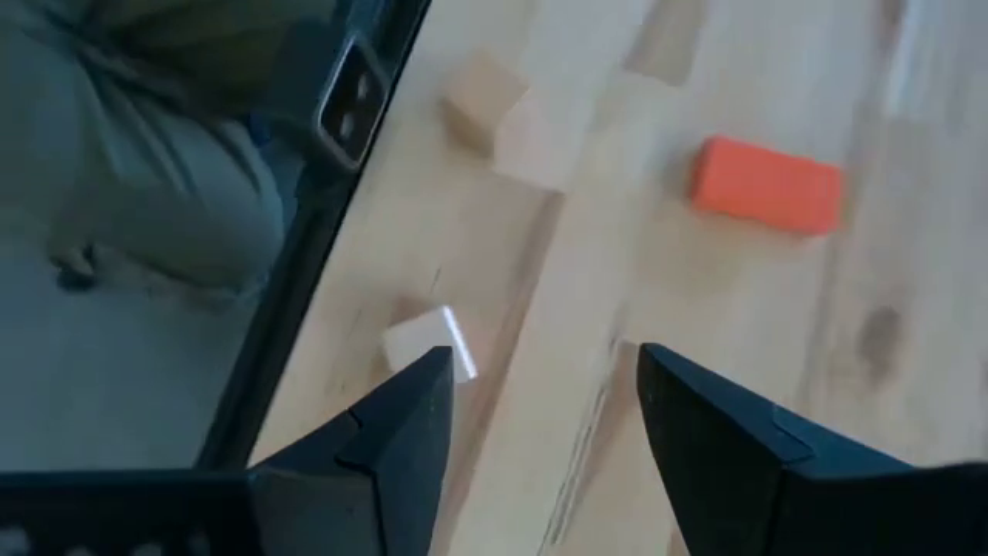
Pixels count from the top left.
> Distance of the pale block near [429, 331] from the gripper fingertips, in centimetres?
11.8 cm
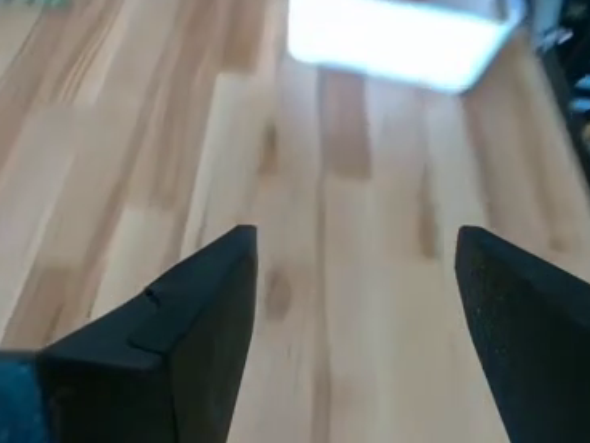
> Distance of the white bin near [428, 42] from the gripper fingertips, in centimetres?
36.2 cm
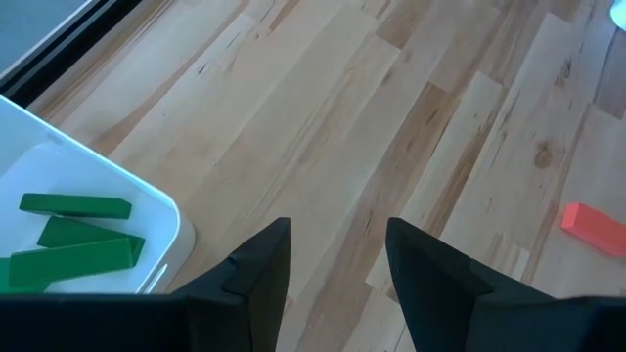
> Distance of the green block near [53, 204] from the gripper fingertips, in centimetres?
27.2 cm
